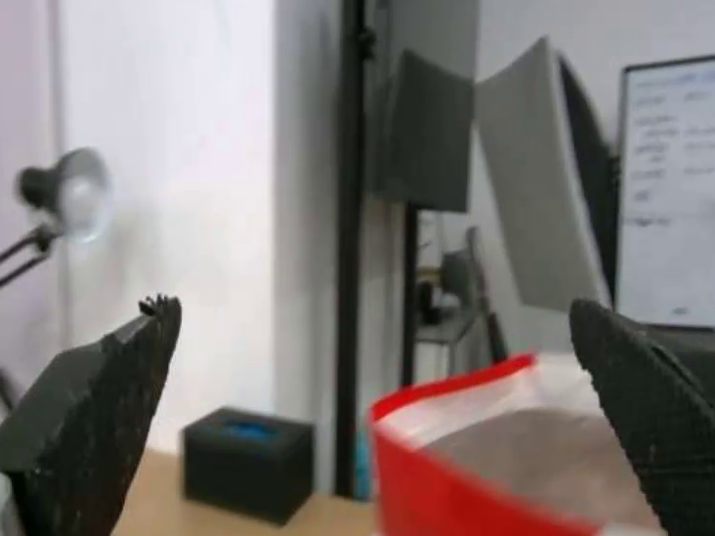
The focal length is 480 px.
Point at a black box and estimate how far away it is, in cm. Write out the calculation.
Position in the image: (247, 462)
Endpoints: (184, 451), (312, 477)
Size in pixels = √((312 - 184)² + (477 - 451)²) = 131 px
Physical size ≈ 22.1 cm
Depth = focal length × physical size / size in pixels = 480 × 22.1 / 131 = 81.0 cm
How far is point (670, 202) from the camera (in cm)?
230.2
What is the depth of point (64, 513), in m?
0.079
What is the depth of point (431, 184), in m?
1.216
